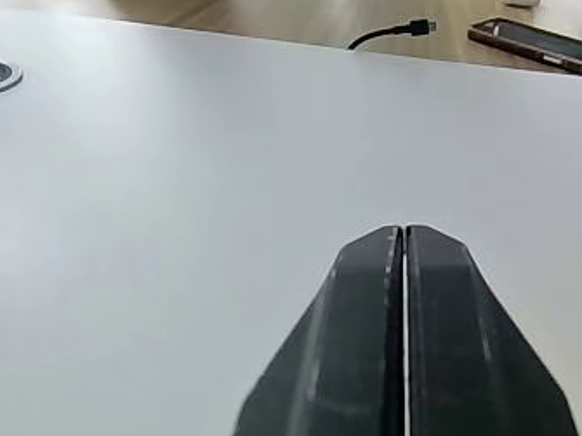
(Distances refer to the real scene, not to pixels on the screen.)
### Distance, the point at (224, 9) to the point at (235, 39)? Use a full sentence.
The distance from the point at (224, 9) to the point at (235, 39) is 115 millimetres.

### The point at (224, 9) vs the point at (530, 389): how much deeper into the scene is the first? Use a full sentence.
How much farther the point at (224, 9) is than the point at (530, 389) from the camera: 479 millimetres.

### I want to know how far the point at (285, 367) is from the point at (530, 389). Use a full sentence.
The point at (285, 367) and the point at (530, 389) sit about 30 millimetres from each other.

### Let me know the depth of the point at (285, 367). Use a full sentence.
Relative to the camera, the point at (285, 367) sits at a depth of 67 millimetres.

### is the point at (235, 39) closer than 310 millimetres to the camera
no

